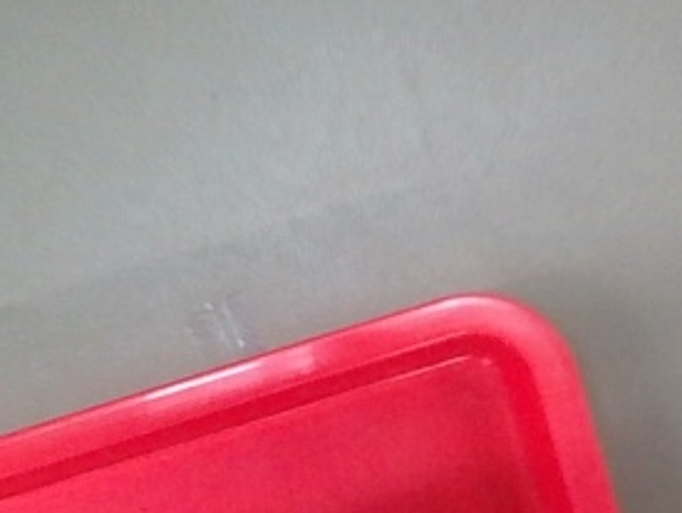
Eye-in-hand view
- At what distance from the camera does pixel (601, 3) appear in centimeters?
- 35.0 cm.
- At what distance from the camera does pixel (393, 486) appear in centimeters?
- 35.2 cm.
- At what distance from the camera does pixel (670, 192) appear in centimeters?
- 34.9 cm.
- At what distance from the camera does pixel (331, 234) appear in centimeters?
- 35.3 cm.
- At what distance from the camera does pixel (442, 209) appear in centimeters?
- 35.2 cm.
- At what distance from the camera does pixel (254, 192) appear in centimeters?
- 35.4 cm.
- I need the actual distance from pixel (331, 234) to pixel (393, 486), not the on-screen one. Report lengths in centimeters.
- 9.6 cm.
